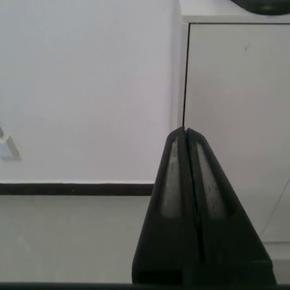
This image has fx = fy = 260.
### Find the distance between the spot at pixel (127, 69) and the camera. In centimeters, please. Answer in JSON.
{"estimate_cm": 75.3}

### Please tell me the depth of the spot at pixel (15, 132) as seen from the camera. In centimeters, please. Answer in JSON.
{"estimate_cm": 92.5}

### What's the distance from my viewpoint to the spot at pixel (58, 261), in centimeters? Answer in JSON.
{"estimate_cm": 94.9}

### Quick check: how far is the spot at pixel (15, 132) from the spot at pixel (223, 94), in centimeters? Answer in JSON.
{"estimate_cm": 75.3}

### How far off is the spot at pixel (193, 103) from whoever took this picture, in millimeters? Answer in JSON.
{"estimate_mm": 465}

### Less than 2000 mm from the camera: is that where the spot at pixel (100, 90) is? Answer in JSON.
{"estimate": true}

